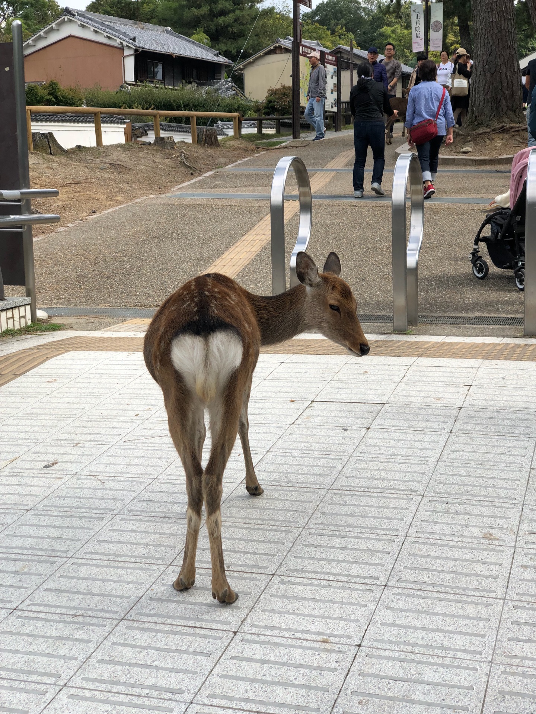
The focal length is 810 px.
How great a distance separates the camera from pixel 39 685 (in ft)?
8.39

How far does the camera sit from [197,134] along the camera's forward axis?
20.5m

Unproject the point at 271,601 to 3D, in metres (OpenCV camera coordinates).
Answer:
(0.01, 0.91, 3.01)

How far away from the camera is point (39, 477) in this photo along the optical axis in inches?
167

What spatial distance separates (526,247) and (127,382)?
131 inches

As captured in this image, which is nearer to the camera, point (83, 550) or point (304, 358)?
point (83, 550)

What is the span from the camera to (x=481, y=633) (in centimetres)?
274

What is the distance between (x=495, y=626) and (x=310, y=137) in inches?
841

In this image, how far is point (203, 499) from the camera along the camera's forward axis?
3016 millimetres

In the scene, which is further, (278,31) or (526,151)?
(278,31)

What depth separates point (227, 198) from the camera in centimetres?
1291

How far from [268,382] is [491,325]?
8.17ft

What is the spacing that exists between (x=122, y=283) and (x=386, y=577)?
6719 millimetres

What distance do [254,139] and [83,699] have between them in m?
23.2

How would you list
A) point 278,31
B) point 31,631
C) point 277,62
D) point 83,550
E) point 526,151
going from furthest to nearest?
1. point 278,31
2. point 277,62
3. point 526,151
4. point 83,550
5. point 31,631

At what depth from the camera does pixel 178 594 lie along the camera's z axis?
309 cm

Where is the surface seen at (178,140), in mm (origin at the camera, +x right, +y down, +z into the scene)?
(-2780, -6774, 25141)

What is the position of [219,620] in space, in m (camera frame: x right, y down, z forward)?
(-0.17, 0.95, 2.90)

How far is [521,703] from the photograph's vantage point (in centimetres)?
238

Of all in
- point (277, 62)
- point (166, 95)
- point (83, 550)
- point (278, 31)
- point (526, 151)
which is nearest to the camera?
point (83, 550)

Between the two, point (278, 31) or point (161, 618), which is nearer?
point (161, 618)

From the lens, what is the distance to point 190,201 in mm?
12727

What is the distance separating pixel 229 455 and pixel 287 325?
129 centimetres
